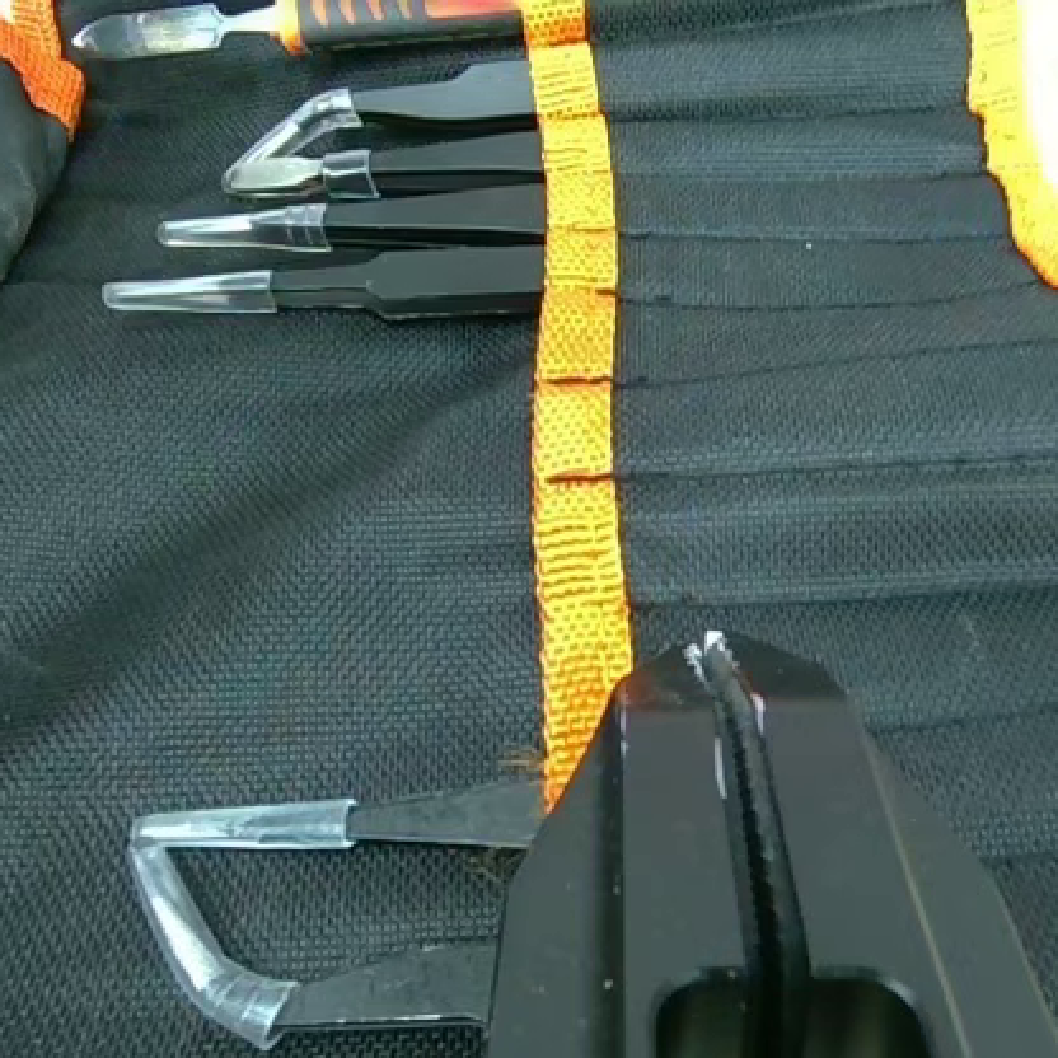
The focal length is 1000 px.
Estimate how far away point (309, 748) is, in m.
0.105
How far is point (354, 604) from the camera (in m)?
0.113
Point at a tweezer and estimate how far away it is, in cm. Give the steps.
Position in the image: (461, 281)
Endpoints: (105, 297), (542, 278)
Apparent span = √((542 − 105)² + (297 − 278)²) = 437 px
True span ≈ 6.2 cm
Distance from the camera = focal length × true span ÷ apparent span = 1000 × 6.2 ÷ 437 = 14.2 cm
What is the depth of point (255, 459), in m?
0.128
